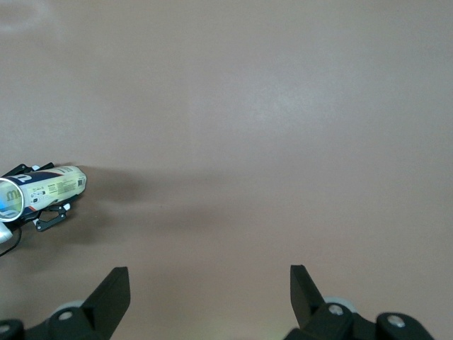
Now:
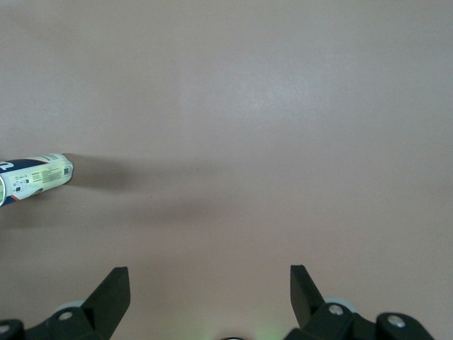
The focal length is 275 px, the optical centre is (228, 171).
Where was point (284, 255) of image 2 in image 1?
[292, 264]
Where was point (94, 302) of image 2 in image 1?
on the gripper
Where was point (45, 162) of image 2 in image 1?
[60, 174]
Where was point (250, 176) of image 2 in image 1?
[258, 186]
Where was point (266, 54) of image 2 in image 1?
[271, 67]
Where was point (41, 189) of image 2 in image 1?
[56, 200]
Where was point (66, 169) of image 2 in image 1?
[79, 181]
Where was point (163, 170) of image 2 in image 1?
[172, 180]
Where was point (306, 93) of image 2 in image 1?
[311, 104]
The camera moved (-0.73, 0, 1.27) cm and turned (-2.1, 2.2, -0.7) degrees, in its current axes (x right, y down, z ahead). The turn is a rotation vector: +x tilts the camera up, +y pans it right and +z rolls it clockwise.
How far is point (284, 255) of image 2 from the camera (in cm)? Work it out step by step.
In image 1: (292, 264)
Lens distortion: small
With the camera's turn undone = (292, 264) rotated by (2.1, -2.2, 0.7) degrees = (279, 253)
Parallax in x = 279 − 284 = -5 px, too small to triangulate
Depth by eye ≈ 67.2 cm
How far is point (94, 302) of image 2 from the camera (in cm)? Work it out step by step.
In image 1: it moves with the camera, so can't triangulate
Depth by eye ≈ 11.9 cm
